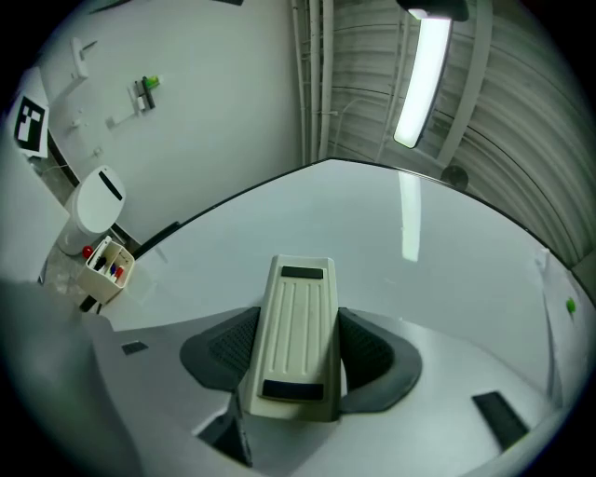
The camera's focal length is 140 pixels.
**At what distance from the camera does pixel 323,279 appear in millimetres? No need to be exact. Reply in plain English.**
Maybe 98mm.

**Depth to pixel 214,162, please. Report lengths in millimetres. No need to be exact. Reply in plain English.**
1352mm.

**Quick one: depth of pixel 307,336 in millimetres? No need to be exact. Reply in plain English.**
It's roughly 75mm from the lens.

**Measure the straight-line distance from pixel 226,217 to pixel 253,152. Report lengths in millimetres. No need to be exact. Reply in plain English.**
Straight line: 1694mm.

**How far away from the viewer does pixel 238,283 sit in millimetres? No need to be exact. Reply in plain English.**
About 155mm.

